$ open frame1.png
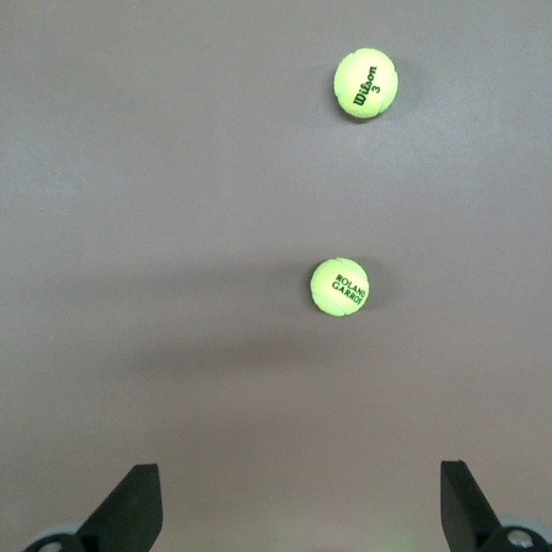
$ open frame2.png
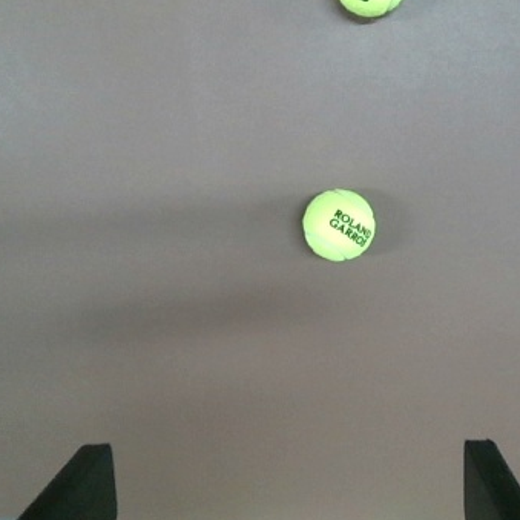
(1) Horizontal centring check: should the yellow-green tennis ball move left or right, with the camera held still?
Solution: left
